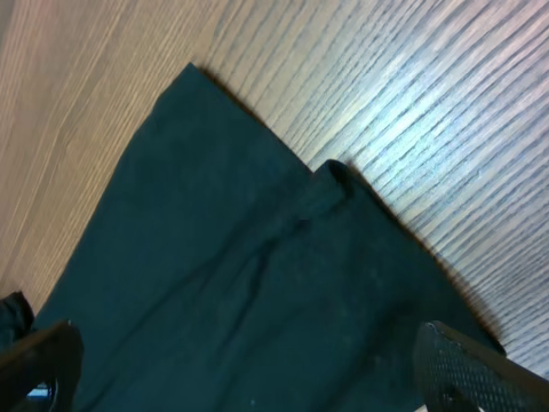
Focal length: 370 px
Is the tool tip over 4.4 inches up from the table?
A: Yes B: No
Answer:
A: Yes
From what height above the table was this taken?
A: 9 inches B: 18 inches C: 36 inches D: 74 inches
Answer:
A: 9 inches
